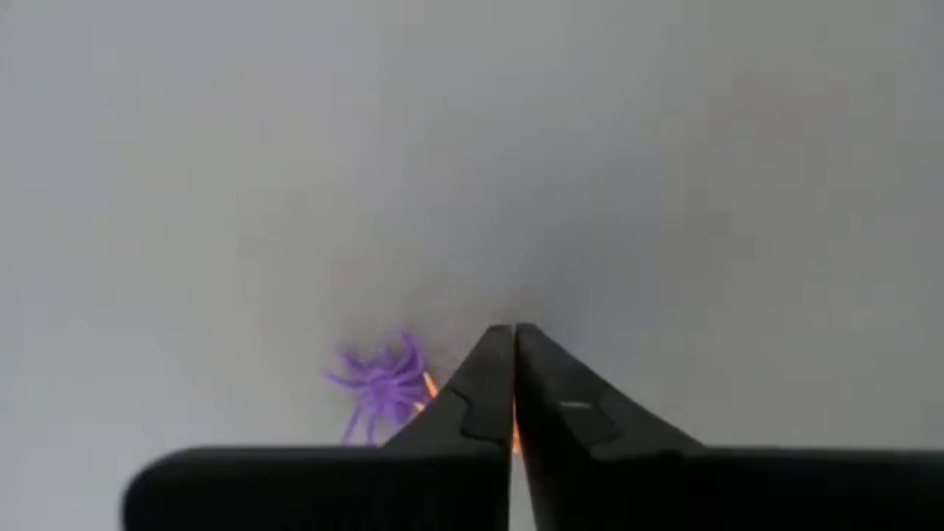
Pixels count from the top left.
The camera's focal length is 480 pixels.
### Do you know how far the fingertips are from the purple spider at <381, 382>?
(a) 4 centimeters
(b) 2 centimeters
(a)

